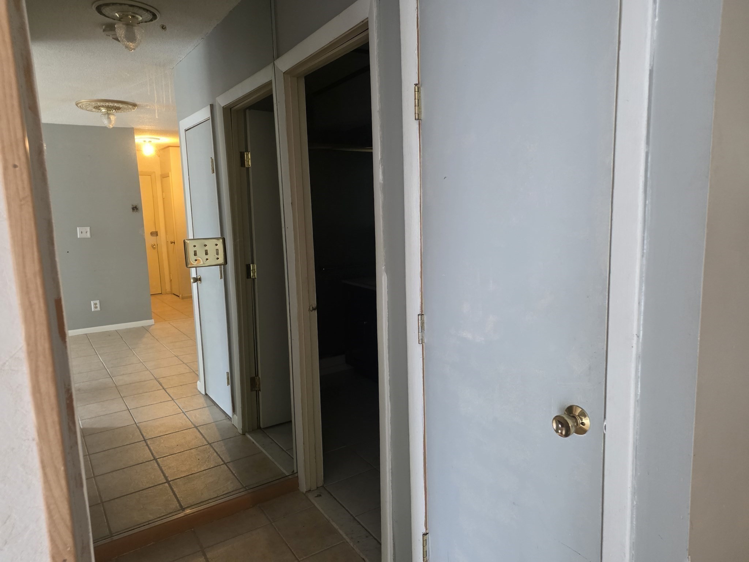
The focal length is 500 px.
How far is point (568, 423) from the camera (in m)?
1.09
